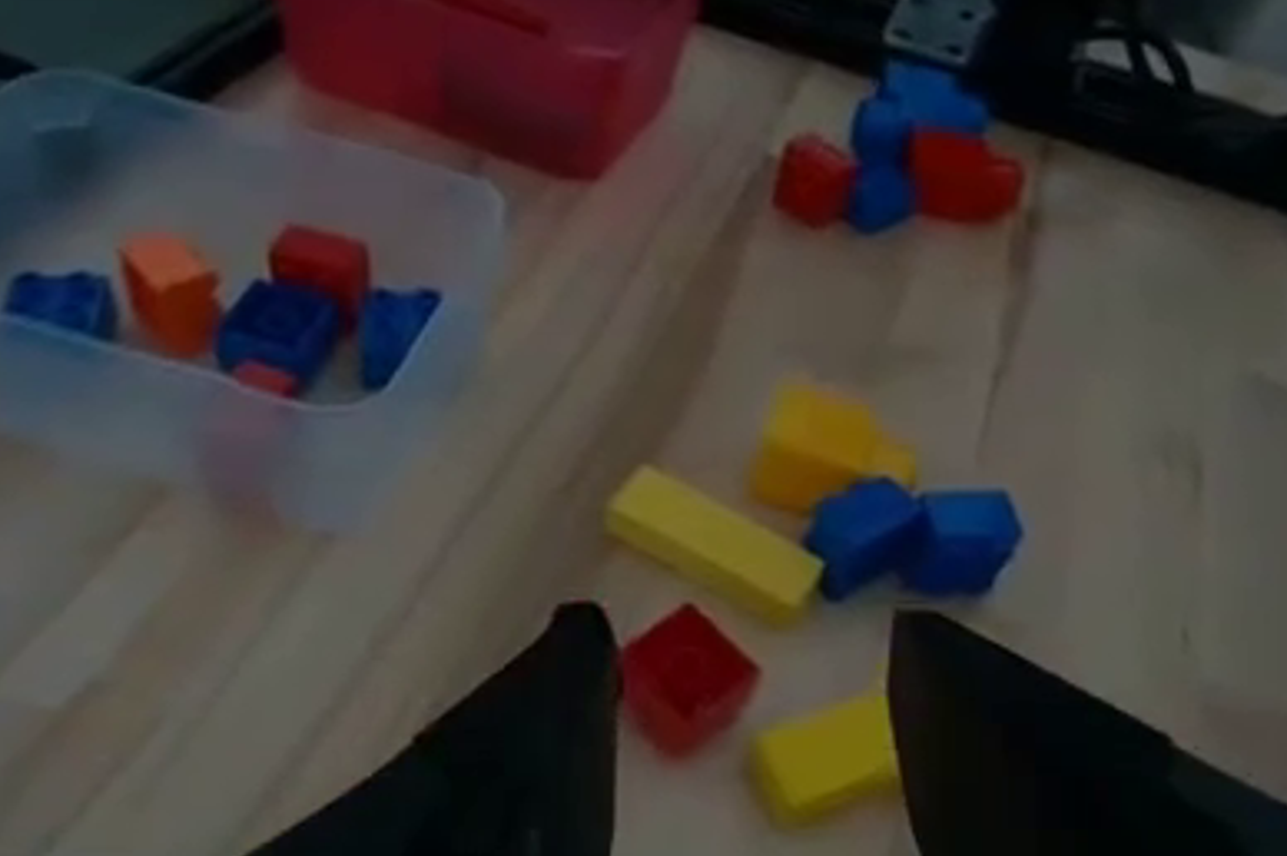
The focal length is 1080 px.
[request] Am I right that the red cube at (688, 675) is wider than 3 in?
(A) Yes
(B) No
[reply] B
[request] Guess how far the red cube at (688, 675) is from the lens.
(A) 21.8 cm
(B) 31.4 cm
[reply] B
